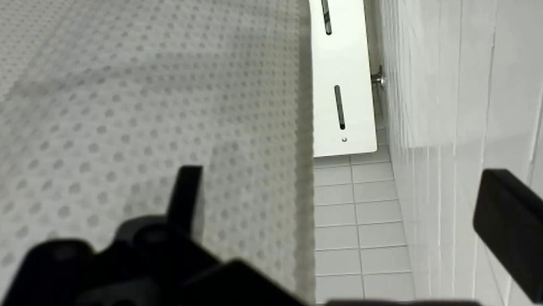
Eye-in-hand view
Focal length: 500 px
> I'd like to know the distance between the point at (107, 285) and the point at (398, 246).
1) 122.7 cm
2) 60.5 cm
1
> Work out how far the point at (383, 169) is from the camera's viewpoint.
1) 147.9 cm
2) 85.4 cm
1
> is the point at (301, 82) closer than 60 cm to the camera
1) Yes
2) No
1
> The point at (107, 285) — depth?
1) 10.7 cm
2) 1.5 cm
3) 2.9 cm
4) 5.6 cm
1
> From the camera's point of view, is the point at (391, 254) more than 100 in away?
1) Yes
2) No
2
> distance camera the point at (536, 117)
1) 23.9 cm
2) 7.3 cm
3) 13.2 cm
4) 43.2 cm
1
